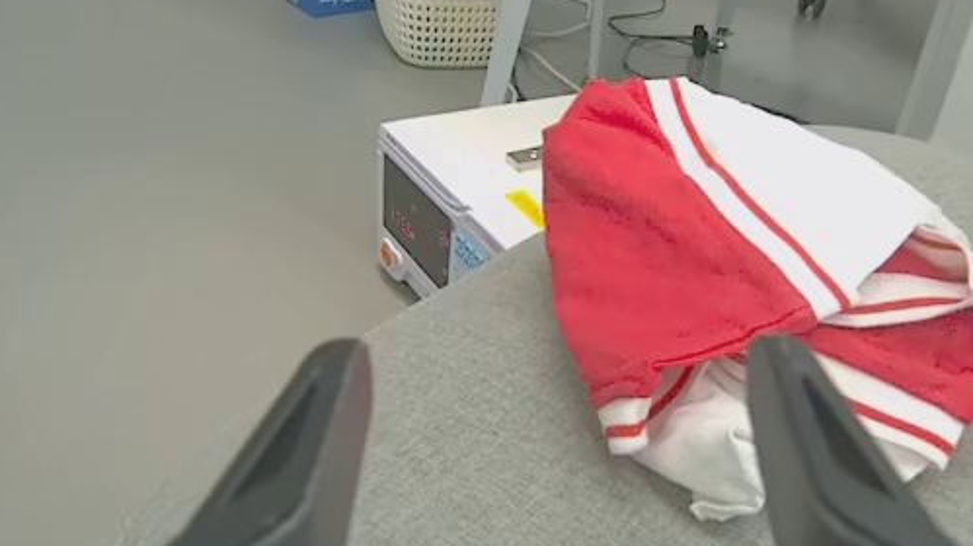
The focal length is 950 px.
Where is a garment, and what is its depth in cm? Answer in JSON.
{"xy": [777, 256], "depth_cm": 28.9}
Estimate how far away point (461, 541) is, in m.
0.272
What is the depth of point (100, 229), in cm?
109.0
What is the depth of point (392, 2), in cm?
148.3
